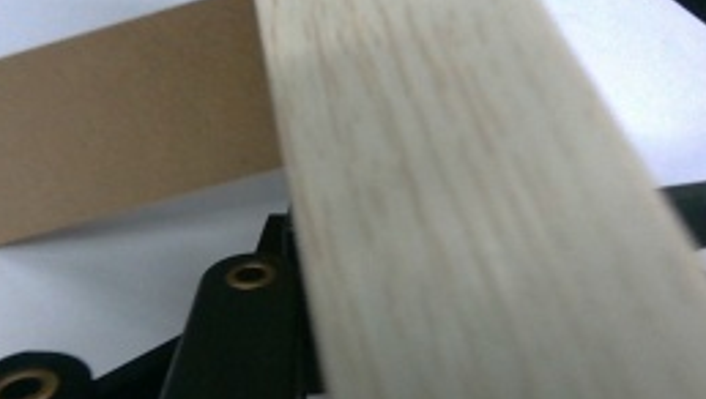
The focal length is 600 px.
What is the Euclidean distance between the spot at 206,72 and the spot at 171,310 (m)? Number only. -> 0.105
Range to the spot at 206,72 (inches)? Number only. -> 6.0
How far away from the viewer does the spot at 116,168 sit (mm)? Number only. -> 176
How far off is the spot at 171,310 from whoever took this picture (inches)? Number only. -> 8.7
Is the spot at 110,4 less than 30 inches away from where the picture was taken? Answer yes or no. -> yes
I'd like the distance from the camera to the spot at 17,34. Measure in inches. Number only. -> 11.3
